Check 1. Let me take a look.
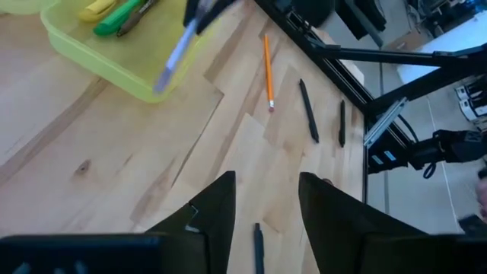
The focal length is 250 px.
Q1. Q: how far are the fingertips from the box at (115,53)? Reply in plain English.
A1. The box at (115,53) is 10.8 in away.

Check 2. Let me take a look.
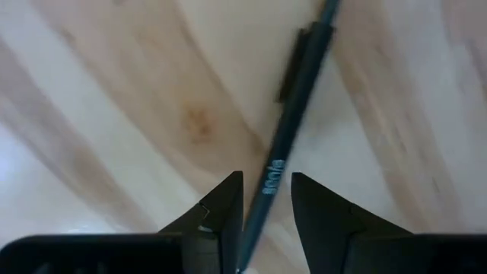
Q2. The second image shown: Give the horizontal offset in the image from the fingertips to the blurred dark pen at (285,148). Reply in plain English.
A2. 0.3 in to the right or so.

